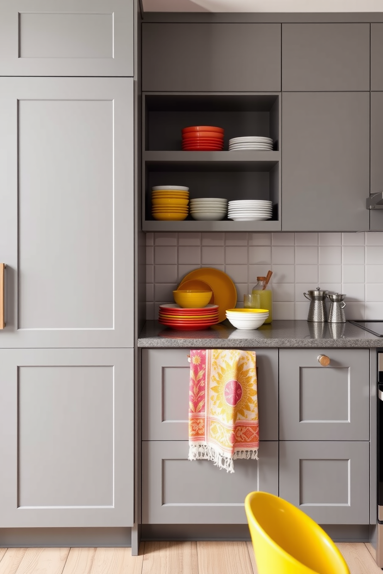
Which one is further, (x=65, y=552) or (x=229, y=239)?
(x=229, y=239)

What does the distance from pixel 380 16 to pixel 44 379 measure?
2313 mm

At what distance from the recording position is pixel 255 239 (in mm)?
2609

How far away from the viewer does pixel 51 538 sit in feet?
6.77

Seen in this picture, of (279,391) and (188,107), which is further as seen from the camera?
(188,107)

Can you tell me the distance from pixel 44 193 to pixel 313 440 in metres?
1.57

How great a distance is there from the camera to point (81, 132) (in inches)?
75.6

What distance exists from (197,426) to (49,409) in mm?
634

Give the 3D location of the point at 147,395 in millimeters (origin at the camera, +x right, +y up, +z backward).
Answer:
(-193, -473, -1999)

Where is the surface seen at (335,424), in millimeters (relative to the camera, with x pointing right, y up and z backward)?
(628, -600, -1994)

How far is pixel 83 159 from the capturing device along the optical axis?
1926 millimetres

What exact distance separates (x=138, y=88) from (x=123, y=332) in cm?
114

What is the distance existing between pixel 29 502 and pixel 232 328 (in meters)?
1.20

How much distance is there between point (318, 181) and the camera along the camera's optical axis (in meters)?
2.24

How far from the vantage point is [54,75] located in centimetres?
191

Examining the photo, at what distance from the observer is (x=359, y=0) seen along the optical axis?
213 centimetres

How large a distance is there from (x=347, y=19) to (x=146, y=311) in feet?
5.89

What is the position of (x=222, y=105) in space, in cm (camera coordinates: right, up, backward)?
(17, 96, -243)

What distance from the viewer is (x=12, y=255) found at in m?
1.94

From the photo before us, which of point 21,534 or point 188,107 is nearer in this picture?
point 21,534

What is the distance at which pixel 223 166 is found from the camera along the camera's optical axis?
7.93ft
